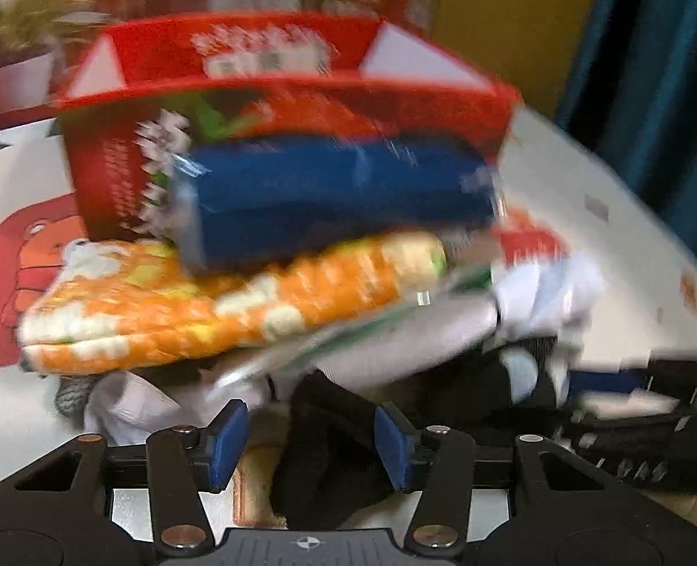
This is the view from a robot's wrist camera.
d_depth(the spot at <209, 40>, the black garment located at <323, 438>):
172 mm
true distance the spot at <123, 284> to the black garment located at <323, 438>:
103 mm
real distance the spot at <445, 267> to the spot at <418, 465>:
94 mm
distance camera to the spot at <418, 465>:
91 mm
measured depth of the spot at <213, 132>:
198 mm
